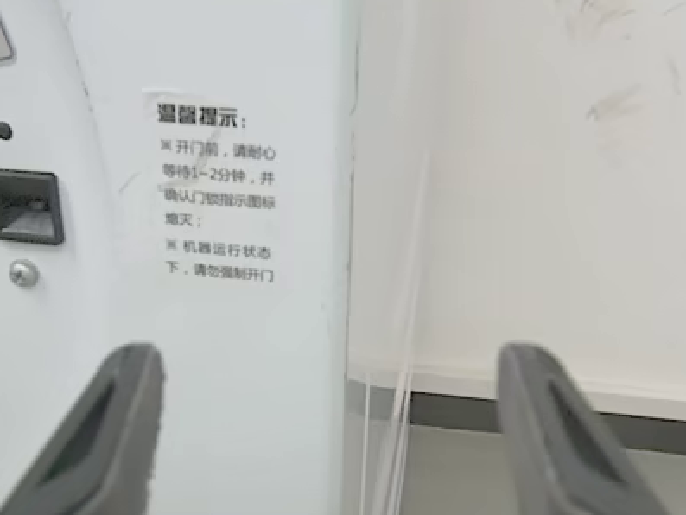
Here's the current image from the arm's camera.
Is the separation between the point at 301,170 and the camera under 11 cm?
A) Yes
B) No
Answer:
B
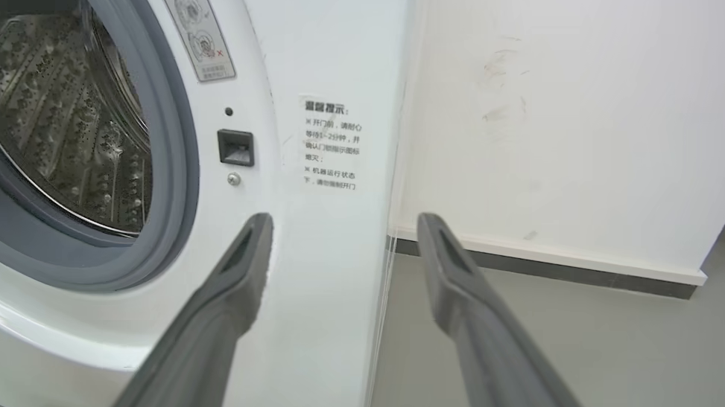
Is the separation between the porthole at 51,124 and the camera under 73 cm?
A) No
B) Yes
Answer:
B
